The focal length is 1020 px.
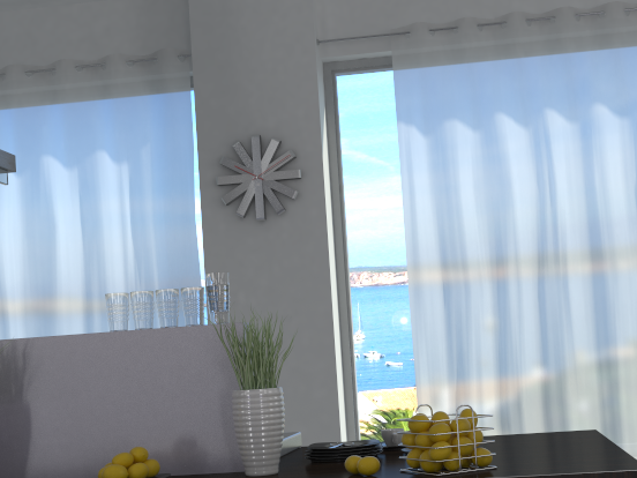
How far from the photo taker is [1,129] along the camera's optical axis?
21.4 feet

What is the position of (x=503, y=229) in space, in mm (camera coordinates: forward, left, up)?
(5925, -1078, 57)

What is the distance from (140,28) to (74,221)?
126 cm

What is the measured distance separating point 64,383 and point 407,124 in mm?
3397

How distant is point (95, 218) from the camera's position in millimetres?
6343

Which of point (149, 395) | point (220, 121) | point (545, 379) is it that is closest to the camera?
point (149, 395)

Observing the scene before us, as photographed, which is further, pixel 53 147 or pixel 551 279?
pixel 53 147

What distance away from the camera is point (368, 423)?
20.1 ft

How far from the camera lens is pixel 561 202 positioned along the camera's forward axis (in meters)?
5.89

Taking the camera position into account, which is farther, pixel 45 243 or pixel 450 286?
pixel 45 243

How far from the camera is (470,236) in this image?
5946 millimetres

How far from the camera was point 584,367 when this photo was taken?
5.73m

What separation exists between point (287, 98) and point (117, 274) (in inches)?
58.2

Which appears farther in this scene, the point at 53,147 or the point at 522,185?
the point at 53,147

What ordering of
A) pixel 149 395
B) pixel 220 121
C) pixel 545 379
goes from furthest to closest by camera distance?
pixel 220 121, pixel 545 379, pixel 149 395

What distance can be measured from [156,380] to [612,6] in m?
3.96

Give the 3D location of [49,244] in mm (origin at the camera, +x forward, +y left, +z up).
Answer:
(6384, 1651, -36)

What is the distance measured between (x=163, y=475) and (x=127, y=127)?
12.3 feet

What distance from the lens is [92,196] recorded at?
636 cm

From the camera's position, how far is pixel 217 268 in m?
6.09

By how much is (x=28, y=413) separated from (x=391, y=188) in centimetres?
346

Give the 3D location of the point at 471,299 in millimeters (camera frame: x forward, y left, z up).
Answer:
(5919, -891, -353)

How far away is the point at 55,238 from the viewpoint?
6.40 meters
